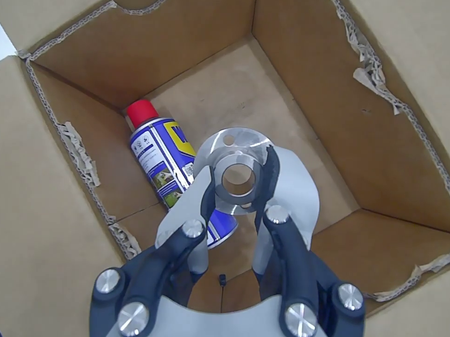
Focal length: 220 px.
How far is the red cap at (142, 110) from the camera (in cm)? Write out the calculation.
Physical span ≈ 3.1 cm
Opposite edges: (129, 118), (152, 106)
Apparent span = √((152 − 129)² + (118 − 106)²) = 26 px
Distance = focal length × physical span ÷ apparent span = 220 × 3.1 ÷ 26 = 26.2 cm
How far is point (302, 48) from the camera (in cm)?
22.0
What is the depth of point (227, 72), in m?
0.305
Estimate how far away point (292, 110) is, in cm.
30.1
